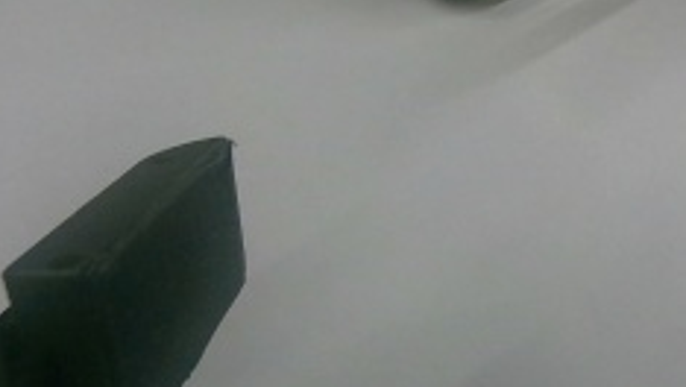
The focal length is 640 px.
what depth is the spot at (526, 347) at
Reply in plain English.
5.4 in, roughly.
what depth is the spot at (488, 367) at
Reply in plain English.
5.4 in, roughly.
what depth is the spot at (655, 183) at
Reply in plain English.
6.4 in, roughly.
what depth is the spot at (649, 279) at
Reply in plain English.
5.7 in, roughly.
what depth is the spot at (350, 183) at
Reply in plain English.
7.0 in, roughly.
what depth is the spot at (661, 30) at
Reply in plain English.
8.1 in, roughly.
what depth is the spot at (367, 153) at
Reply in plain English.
About 7.3 in from the camera.
